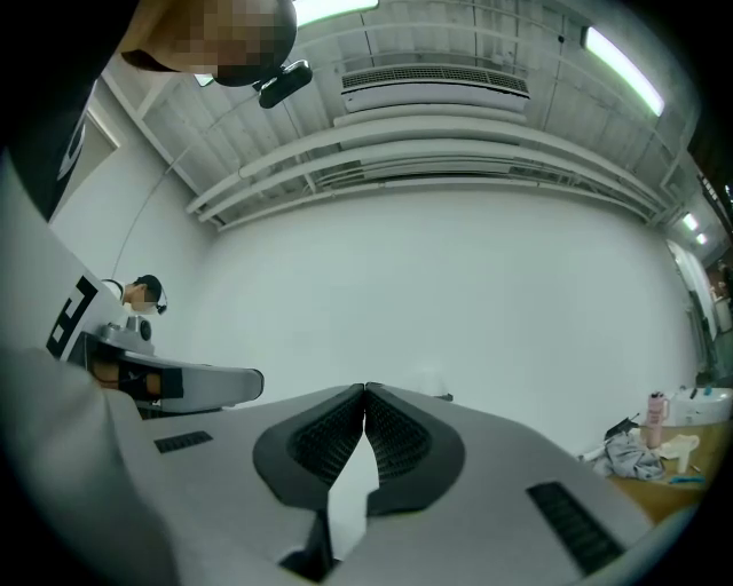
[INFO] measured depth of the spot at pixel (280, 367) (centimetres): 82.7
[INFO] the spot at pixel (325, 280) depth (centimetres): 101.3
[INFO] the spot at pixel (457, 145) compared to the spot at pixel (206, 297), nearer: spot at pixel (457, 145)
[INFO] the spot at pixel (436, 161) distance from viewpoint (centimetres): 112.4
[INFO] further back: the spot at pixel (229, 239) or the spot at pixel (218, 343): spot at pixel (229, 239)
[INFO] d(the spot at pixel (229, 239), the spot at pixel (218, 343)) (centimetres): 117.4
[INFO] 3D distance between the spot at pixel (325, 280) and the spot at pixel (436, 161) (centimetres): 126.1
